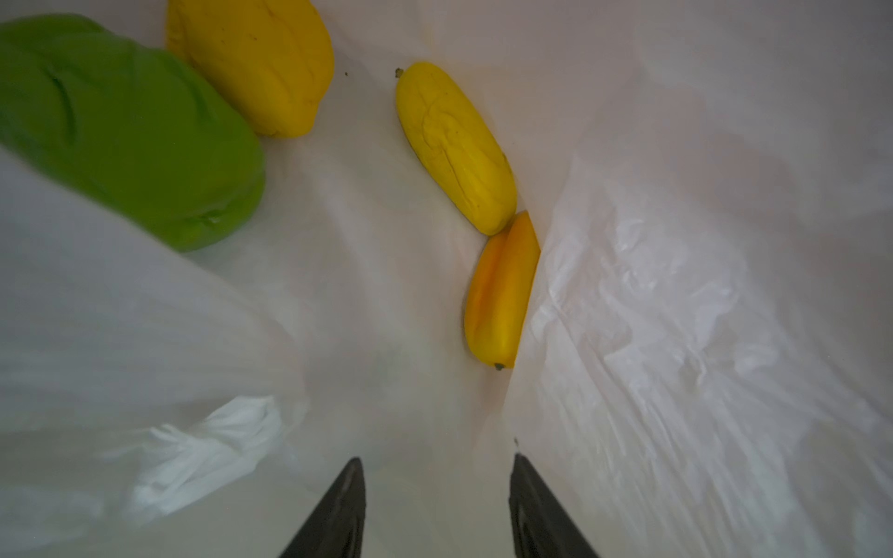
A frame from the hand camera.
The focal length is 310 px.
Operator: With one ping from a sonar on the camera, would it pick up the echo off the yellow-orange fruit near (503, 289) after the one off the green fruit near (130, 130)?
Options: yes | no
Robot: yes
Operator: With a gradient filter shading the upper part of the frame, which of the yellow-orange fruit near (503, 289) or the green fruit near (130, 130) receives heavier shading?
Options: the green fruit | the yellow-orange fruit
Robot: the green fruit
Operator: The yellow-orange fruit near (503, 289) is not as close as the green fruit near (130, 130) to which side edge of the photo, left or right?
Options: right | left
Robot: left
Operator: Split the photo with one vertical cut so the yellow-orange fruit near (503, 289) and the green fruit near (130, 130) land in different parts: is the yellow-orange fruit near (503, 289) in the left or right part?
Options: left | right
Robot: right
